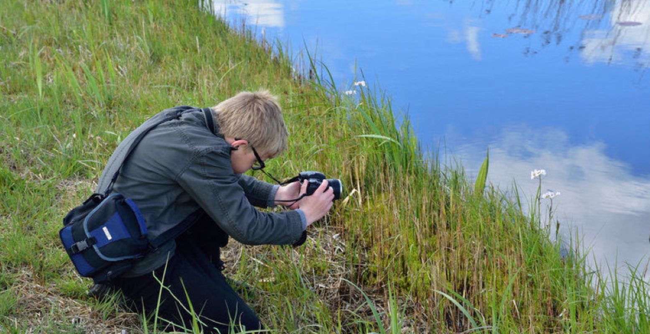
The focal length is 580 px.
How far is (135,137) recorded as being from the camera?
2.07 m

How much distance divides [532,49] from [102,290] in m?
4.32

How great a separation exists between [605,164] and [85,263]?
312 centimetres

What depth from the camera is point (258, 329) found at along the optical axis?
2164 millimetres

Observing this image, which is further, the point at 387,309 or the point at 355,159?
the point at 355,159

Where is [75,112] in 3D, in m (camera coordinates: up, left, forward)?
(0.35, 1.58, 3.66)

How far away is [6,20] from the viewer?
5.08 meters

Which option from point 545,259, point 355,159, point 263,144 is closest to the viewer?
point 263,144

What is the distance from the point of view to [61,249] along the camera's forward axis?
251 cm

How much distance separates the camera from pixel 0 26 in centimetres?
487

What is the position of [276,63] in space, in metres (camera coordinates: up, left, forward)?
(0.91, 0.43, 5.07)

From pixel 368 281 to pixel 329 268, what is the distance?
190 mm

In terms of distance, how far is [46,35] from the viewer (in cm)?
485

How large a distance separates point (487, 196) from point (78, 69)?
3.12m

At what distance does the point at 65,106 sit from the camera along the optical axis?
12.4 ft

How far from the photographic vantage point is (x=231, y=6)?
6973 millimetres

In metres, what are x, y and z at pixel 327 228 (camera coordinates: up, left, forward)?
(-0.31, -0.01, 2.89)

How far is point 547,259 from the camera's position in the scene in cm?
246

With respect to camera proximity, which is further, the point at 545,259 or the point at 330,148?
the point at 330,148

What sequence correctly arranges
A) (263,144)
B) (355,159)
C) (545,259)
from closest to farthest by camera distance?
1. (263,144)
2. (545,259)
3. (355,159)

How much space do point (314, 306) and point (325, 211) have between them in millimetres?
389

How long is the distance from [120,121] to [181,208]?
177cm
